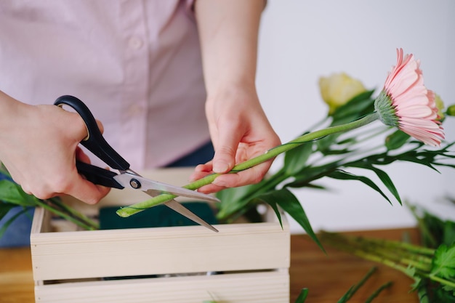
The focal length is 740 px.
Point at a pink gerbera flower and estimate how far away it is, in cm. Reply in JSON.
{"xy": [409, 102], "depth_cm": 62.2}
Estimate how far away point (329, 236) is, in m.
0.921
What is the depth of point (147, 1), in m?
0.879
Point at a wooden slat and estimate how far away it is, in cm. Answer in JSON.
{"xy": [159, 251], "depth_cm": 72.1}
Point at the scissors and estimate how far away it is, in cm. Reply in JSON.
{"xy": [123, 166], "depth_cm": 71.8}
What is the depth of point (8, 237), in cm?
89.4
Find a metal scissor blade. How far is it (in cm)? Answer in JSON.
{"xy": [160, 187], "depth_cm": 70.0}
